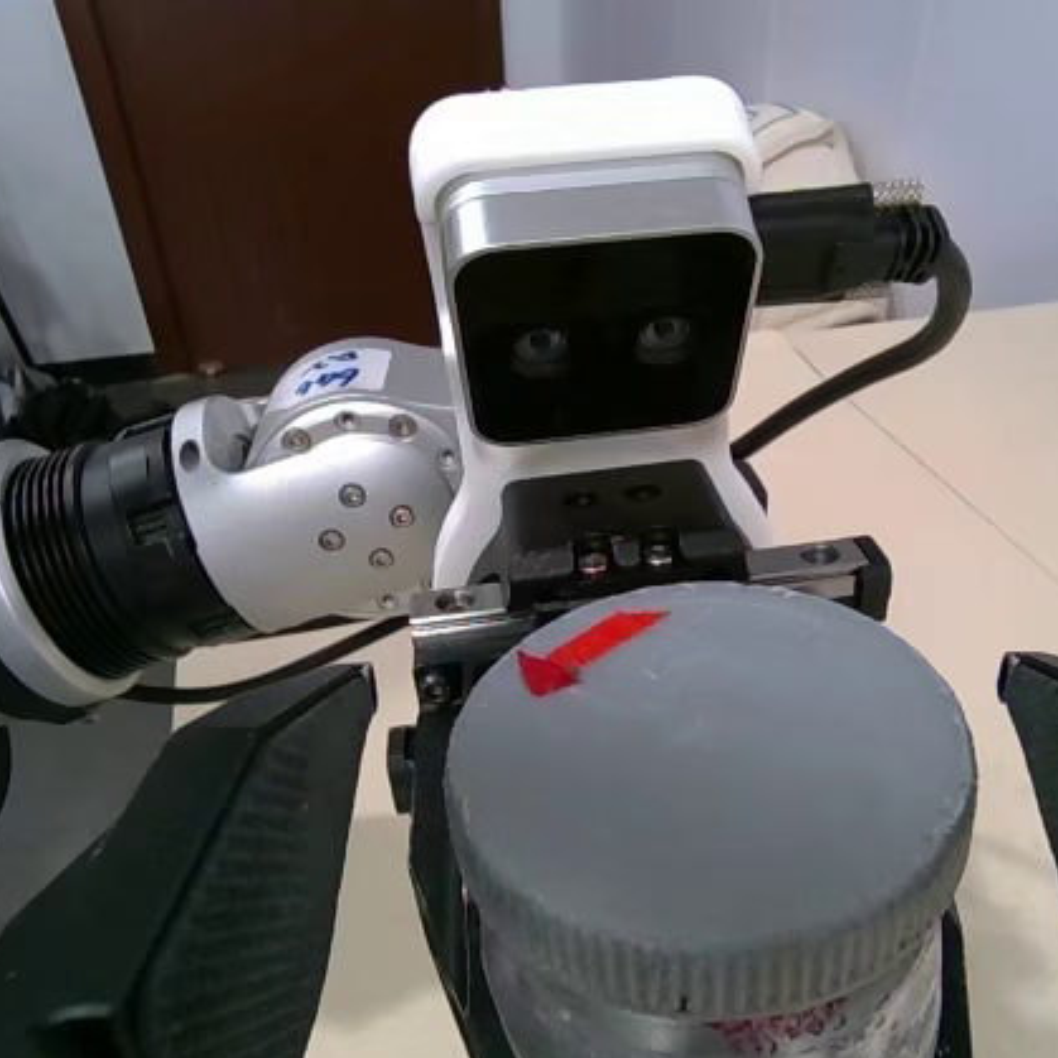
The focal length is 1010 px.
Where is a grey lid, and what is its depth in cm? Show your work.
Position in the image: (718, 826)
Endpoints: (448, 801), (973, 801)
Apparent span = 973 - 448 = 525 px
Physical span: about 4.7 cm
Distance = focal length * physical span / apparent span = 1010 * 4.7 / 525 = 9.0 cm
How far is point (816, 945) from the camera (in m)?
0.08
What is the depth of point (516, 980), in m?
0.09
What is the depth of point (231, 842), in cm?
6.8
